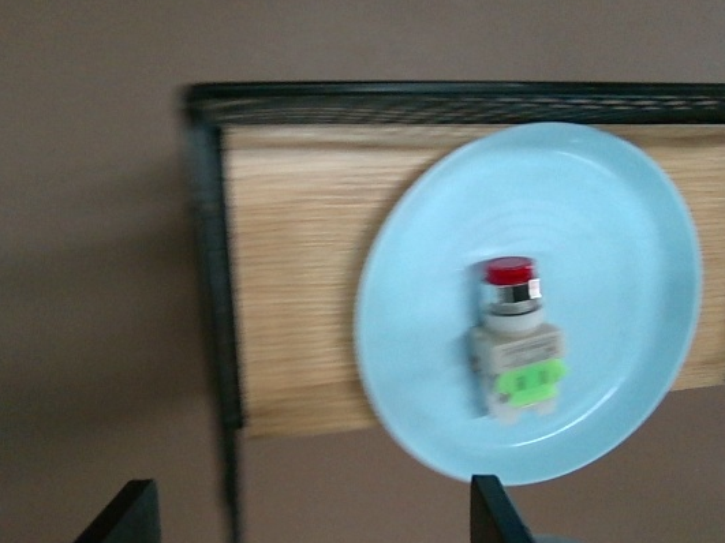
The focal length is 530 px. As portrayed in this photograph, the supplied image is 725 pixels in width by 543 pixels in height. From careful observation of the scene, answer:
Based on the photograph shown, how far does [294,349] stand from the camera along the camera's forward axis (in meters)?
0.271

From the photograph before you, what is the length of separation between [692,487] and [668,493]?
30 mm

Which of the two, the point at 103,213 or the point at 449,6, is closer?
the point at 103,213

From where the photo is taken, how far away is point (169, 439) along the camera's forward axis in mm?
416

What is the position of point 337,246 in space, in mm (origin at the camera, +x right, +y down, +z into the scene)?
(-12, -12, 265)

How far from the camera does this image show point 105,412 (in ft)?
1.313

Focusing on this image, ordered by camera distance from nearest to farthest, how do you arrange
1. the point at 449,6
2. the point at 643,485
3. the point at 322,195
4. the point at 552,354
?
the point at 322,195 < the point at 552,354 < the point at 449,6 < the point at 643,485

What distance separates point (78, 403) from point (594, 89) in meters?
0.399

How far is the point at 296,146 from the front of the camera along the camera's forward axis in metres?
0.248

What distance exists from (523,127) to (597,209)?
0.213 ft

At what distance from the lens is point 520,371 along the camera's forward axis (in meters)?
0.278

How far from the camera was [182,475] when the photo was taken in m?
0.424

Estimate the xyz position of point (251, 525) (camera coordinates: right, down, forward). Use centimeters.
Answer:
(-9.6, 22.0, 44.6)

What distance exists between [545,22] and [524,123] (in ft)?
0.718

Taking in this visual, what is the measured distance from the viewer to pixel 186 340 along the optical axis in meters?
0.404

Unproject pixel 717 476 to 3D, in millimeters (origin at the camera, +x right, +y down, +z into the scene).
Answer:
(376, 218, 556)

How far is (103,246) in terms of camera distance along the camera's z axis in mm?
378

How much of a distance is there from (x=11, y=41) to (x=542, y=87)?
0.333 metres

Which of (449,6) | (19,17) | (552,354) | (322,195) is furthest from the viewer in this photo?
(449,6)

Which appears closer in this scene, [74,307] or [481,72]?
[74,307]

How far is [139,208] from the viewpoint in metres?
0.378

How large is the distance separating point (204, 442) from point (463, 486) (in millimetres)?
240

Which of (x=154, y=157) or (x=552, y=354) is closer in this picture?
(x=552, y=354)
